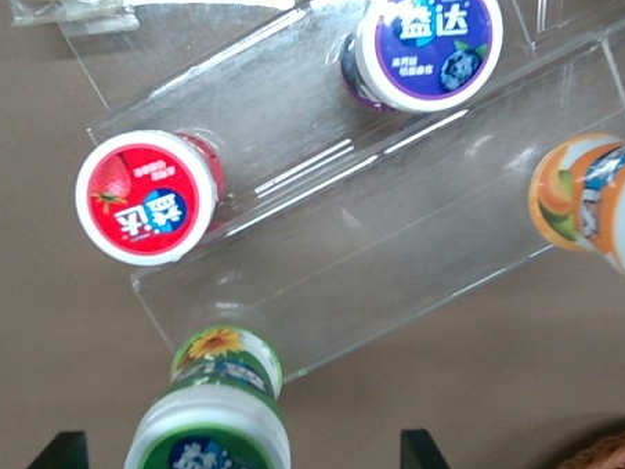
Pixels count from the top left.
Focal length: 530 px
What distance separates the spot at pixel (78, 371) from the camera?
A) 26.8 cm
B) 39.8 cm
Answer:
B) 39.8 cm
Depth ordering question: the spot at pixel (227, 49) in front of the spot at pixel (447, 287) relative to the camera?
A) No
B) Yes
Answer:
A) No
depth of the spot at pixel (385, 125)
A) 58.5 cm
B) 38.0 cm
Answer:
B) 38.0 cm
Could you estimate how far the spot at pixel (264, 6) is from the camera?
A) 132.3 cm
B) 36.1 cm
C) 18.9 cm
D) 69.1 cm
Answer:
B) 36.1 cm
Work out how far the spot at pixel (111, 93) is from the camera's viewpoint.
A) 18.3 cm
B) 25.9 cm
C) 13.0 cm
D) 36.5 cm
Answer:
D) 36.5 cm
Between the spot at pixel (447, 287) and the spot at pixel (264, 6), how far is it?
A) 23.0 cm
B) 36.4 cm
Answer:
A) 23.0 cm
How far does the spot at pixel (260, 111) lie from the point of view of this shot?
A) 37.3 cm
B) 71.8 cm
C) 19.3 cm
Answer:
A) 37.3 cm
